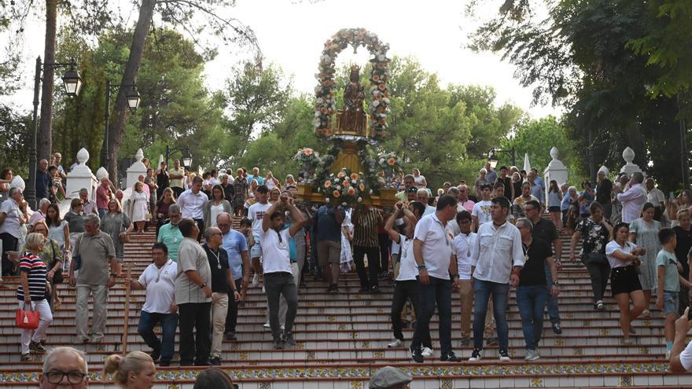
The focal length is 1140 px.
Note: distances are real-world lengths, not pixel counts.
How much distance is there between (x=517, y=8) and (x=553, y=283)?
10.6 metres

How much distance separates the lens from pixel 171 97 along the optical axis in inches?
2579

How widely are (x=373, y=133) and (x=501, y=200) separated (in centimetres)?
940

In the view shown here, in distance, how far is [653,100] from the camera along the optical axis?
24.9 metres

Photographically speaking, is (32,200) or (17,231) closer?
(17,231)

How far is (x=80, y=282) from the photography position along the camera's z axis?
1484 centimetres

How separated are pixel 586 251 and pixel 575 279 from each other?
66.9 inches

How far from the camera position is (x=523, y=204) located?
2056 centimetres

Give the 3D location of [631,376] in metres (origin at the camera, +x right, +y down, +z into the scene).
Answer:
(2.77, 1.77, 11.06)

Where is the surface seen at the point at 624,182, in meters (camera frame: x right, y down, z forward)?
(5.92, -0.25, 24.17)

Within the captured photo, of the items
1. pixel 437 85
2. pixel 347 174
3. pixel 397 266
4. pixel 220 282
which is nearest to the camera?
pixel 220 282

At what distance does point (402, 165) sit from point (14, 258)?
710 cm

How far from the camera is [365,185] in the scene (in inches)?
771

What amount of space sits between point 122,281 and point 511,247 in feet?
23.8

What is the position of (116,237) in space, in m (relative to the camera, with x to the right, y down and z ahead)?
(-3.56, 0.67, 17.67)

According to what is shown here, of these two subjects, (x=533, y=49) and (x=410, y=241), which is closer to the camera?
(x=410, y=241)

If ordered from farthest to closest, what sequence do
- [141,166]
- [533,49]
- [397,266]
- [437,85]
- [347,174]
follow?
[437,85], [141,166], [533,49], [347,174], [397,266]

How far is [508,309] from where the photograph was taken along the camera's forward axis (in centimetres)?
1572

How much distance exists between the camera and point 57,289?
1742cm

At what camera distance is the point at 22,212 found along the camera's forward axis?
20.0m

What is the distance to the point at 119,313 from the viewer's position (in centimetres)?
1598

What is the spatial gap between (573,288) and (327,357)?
16.6ft

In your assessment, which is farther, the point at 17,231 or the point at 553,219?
the point at 553,219
